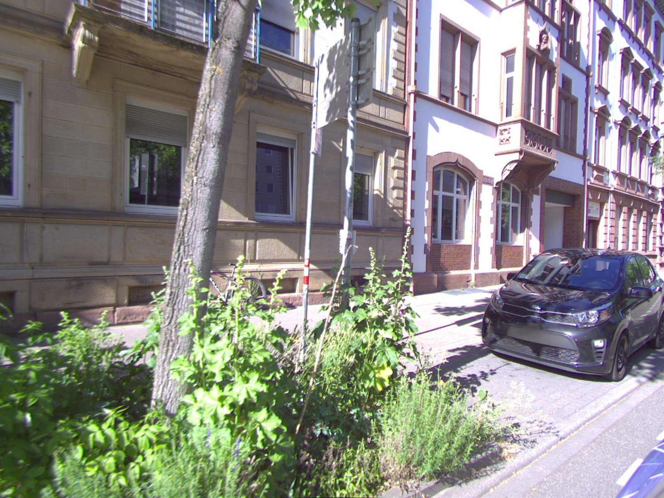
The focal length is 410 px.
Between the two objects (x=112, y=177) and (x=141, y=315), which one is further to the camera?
(x=112, y=177)

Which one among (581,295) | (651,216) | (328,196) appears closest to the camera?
(581,295)

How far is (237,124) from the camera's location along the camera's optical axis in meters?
2.62

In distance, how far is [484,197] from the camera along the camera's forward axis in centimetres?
1298

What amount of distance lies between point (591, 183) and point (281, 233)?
54.2ft

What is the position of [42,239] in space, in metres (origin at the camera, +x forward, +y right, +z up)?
(5.83, -4.05, 0.13)

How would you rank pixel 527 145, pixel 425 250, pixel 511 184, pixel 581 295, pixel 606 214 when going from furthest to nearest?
1. pixel 606 214
2. pixel 511 184
3. pixel 527 145
4. pixel 425 250
5. pixel 581 295

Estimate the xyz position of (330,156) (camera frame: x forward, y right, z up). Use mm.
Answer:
(8989, -21, 1949)

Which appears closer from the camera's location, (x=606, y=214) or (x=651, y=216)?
(x=606, y=214)

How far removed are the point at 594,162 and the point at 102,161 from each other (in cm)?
1967

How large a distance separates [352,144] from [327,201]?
211 inches

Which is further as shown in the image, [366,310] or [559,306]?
[366,310]

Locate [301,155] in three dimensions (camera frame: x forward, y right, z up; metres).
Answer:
(8.49, -0.62, 1.85)

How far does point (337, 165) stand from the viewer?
9.15 meters

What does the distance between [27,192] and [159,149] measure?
442 centimetres

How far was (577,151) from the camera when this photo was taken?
17.2 meters

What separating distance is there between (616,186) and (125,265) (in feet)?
72.0

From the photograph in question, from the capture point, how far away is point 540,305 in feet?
16.2

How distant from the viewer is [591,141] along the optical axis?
18.3 m

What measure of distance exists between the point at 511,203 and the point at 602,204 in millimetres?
8609

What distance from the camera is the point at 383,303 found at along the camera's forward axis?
9001 millimetres

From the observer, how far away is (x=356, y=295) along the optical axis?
9.42 meters

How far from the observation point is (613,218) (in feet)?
65.6
